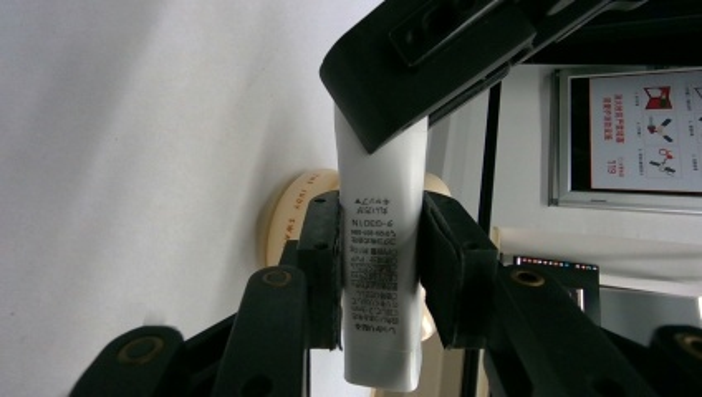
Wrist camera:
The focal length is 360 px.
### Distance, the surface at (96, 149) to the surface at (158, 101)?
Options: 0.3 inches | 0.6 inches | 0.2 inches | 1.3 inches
1.3 inches

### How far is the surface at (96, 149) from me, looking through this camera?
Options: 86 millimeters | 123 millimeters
123 millimeters

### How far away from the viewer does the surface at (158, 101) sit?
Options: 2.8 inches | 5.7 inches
5.7 inches

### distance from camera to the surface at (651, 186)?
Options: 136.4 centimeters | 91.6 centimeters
136.4 centimeters

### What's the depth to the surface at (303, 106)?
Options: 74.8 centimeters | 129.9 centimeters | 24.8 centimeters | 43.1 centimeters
24.8 centimeters

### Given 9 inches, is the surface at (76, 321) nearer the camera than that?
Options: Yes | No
Yes

